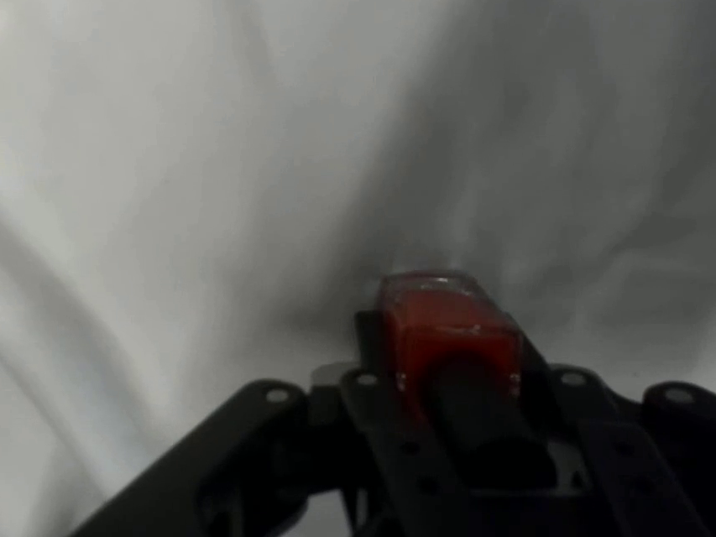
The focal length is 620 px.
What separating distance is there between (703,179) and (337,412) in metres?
0.12

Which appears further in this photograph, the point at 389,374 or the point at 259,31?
the point at 259,31

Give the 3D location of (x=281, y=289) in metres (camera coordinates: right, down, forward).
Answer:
(-0.022, 0.006, 0.173)

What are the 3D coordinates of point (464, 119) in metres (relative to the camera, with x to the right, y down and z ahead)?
(0.028, -0.039, 0.164)

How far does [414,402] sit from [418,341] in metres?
0.01

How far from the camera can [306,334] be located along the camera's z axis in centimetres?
17.6

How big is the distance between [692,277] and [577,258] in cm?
3.3

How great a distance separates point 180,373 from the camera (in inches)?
6.98

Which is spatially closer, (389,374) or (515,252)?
(389,374)

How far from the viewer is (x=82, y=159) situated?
0.16 metres

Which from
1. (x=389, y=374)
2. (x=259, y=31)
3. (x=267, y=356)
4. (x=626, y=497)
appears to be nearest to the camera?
(x=626, y=497)

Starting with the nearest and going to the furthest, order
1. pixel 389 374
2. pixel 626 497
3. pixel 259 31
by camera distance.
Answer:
pixel 626 497
pixel 389 374
pixel 259 31

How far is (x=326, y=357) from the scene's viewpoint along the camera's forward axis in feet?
0.58

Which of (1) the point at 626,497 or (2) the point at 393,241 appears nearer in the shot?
(1) the point at 626,497

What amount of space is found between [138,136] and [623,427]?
5.21 inches

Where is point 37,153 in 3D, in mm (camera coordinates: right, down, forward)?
(-86, -31, 161)

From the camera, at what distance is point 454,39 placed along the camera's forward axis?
0.16m

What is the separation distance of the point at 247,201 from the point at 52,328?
6.7 centimetres

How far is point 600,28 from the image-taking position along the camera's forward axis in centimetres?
16.0

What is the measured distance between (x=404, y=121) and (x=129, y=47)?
0.07m

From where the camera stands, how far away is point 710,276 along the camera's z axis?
6.97 inches

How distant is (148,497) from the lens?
0.297 feet

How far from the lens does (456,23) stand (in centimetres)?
15.8
